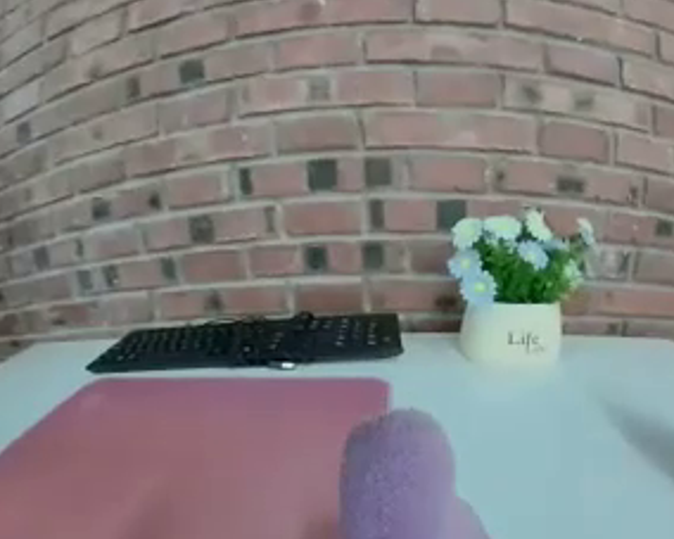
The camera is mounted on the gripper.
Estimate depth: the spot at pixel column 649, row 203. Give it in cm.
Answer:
45.1 cm or so.
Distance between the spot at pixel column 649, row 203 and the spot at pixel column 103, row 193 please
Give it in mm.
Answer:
approx 868 mm
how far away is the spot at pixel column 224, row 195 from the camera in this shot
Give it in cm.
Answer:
Somewhere near 55.3 cm.
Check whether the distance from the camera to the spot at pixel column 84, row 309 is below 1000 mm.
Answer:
yes
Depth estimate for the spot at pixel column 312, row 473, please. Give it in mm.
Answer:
Estimated at 233 mm.
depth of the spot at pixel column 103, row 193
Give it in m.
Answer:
0.582 m.
